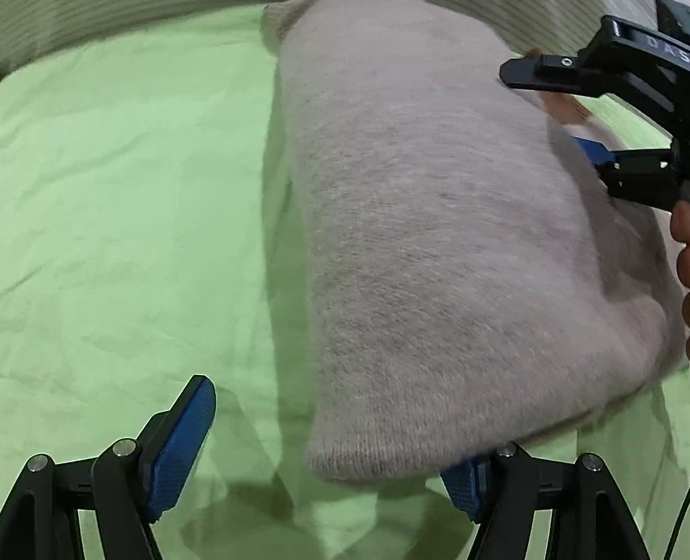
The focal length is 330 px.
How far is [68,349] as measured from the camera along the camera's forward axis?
115mm

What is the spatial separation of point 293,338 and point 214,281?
0.042m

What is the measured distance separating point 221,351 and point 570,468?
0.133 metres

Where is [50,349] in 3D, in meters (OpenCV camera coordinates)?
(-0.145, 0.034, 0.113)

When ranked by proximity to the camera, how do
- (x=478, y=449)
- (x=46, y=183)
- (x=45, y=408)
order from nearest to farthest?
1. (x=478, y=449)
2. (x=45, y=408)
3. (x=46, y=183)

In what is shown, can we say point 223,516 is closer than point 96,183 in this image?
Yes

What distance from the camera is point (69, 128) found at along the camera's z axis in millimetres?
164

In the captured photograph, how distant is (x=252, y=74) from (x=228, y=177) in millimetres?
107

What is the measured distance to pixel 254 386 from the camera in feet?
0.413

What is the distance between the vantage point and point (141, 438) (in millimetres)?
71

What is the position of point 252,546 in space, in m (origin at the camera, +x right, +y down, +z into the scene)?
(-0.036, 0.111, 0.100)

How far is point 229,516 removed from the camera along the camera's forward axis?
105 mm

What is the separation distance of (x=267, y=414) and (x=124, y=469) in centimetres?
7.2

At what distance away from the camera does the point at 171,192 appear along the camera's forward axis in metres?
0.152

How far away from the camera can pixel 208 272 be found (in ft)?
0.449

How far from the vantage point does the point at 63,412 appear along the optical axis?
103 millimetres

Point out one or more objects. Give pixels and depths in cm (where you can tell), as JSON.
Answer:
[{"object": "green sheet", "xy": [79, 200], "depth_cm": 14.5}, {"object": "beige sweater", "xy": [429, 200]}]

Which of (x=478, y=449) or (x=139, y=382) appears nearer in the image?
(x=478, y=449)
